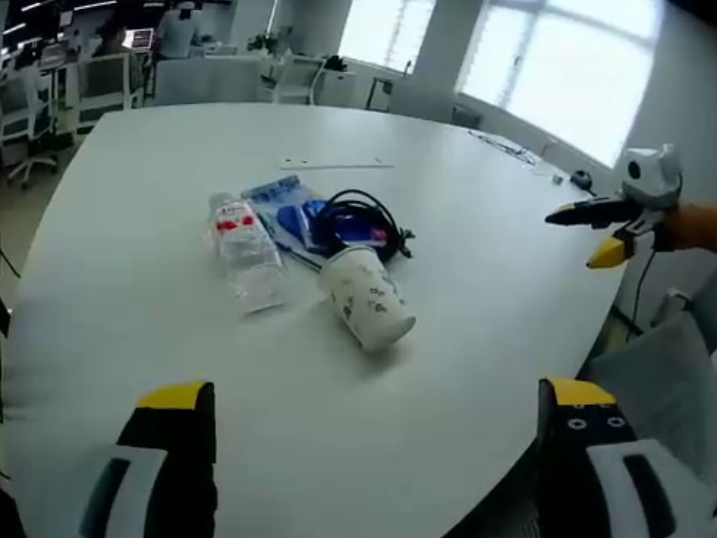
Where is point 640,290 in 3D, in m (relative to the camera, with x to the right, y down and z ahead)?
(2.203, 0.222, 1.676)

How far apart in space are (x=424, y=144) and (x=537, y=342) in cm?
82.4

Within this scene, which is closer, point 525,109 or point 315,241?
point 315,241

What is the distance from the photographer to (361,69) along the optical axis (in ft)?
11.664

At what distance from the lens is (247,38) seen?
13.983ft

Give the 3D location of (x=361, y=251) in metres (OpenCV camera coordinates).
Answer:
(0.003, -0.017, 0.291)

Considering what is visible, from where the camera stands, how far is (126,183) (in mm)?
400

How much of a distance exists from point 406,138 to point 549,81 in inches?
80.50

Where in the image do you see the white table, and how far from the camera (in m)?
[162,179], 0.433 m

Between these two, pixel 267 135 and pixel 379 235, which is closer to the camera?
pixel 379 235

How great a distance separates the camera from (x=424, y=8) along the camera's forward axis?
8.592 feet

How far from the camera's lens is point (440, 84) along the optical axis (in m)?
2.748

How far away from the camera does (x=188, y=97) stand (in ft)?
2.926

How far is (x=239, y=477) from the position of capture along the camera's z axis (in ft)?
0.558

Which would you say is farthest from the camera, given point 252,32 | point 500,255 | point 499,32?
point 252,32

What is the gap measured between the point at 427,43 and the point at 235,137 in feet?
10.373

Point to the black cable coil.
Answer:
(355, 217)

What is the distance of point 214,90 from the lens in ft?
3.094

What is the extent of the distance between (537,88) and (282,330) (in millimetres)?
2858
